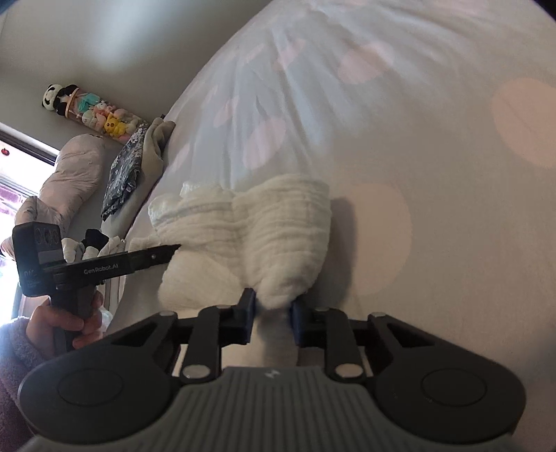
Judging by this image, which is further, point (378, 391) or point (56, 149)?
point (56, 149)

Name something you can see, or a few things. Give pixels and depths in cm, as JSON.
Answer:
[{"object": "quilted pink jacket", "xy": [66, 184], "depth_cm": 128.7}]

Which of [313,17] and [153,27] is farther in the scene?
[153,27]

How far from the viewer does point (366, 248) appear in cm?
15.3

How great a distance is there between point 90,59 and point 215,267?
2.219m

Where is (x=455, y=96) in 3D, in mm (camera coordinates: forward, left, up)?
(129, -128, 97)

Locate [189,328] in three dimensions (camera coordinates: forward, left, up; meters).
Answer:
(0.086, 0.030, -0.034)

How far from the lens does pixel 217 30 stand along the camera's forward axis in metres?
1.332

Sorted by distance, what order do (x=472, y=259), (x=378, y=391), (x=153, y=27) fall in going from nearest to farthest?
(x=378, y=391), (x=472, y=259), (x=153, y=27)

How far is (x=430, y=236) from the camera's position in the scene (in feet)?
0.403

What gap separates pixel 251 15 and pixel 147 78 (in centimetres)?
90.6

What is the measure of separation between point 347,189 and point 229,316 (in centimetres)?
12.5

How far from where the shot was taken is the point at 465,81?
124 millimetres

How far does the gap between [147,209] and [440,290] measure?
0.620 meters

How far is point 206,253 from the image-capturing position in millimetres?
167

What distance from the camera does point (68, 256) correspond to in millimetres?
521

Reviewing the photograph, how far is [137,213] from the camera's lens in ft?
2.164

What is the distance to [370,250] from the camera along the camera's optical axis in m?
0.150
